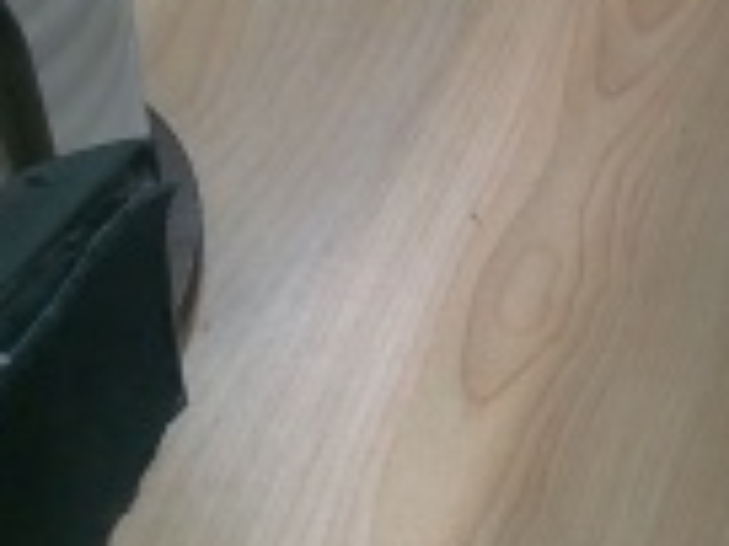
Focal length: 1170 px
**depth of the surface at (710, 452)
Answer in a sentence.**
It's roughly 24.8 cm from the lens.

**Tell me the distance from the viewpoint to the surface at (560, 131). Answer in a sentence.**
I'd estimate 29.3 cm.

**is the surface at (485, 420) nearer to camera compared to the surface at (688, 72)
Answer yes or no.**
yes

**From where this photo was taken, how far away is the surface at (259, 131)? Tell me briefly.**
Estimated at 28.5 cm.

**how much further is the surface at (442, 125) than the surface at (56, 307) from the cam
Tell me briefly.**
Around 21.1 cm, I think.

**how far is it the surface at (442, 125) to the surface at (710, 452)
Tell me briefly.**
About 10.2 cm apart.

